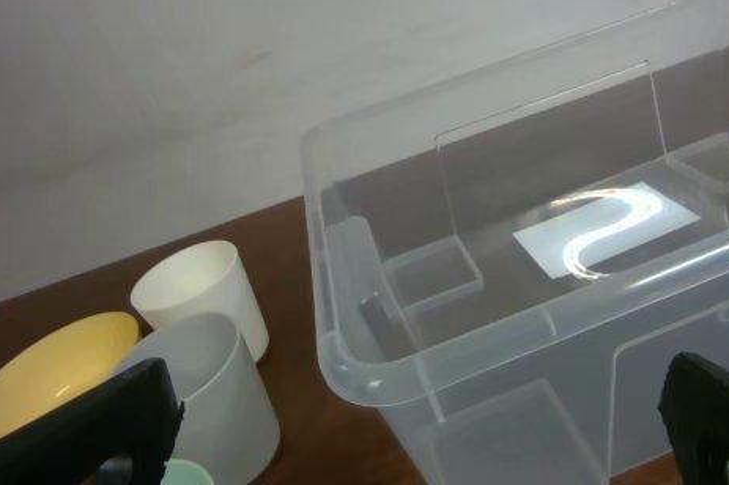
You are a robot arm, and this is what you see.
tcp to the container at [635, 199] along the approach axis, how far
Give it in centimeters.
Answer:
31.1 centimeters
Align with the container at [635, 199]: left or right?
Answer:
Right
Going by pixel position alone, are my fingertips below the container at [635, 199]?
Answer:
Yes
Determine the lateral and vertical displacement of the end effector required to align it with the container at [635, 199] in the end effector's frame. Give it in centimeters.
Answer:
17.4 centimeters to the right; 11.1 centimeters down
